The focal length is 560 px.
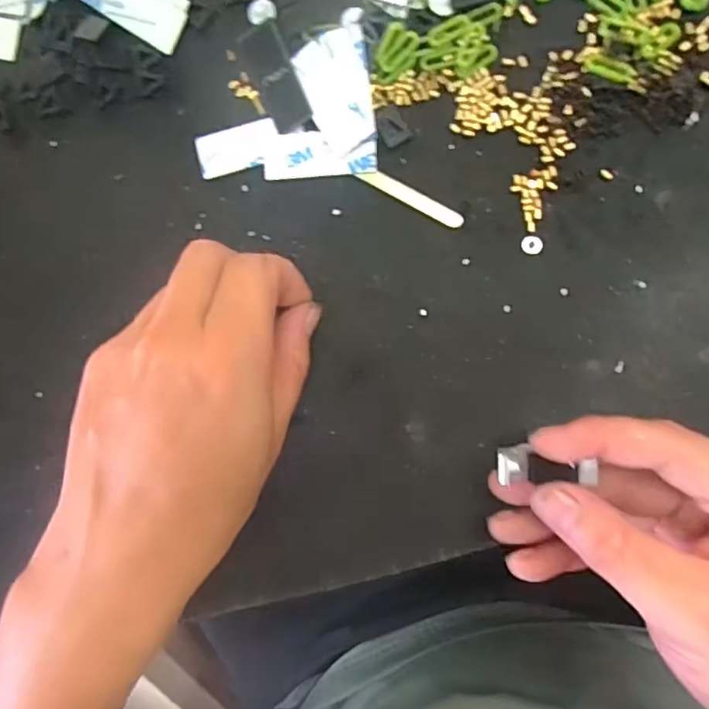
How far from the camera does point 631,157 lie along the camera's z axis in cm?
24.3

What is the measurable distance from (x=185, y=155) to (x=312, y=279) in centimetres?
8.7

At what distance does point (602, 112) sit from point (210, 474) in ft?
0.715

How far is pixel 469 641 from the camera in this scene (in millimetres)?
346

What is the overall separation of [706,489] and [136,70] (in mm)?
299

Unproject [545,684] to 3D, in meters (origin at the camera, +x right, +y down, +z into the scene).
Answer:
(0.105, 0.181, 0.311)

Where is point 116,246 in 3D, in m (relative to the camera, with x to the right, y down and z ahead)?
(-0.117, -0.053, 0.278)

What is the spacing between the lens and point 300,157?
0.259 meters

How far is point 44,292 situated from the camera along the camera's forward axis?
287 mm

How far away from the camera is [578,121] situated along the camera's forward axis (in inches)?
9.57

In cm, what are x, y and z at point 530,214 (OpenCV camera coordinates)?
(7.8, -6.2, 24.8)

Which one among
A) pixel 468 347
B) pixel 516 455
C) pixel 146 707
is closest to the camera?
pixel 516 455

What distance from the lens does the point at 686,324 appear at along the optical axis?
24.5 centimetres

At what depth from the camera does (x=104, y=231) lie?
0.912ft

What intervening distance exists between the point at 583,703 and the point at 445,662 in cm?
7.8

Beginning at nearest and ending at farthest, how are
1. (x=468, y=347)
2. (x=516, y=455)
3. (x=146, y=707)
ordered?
1. (x=516, y=455)
2. (x=468, y=347)
3. (x=146, y=707)

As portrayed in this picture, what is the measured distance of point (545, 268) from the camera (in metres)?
0.249

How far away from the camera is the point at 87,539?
0.193 metres

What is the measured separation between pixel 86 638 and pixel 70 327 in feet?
0.514

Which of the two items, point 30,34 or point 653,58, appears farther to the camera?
point 30,34

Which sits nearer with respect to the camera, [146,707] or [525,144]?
[525,144]

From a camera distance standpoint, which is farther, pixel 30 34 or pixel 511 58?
pixel 30 34

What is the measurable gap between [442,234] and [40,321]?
0.206 metres
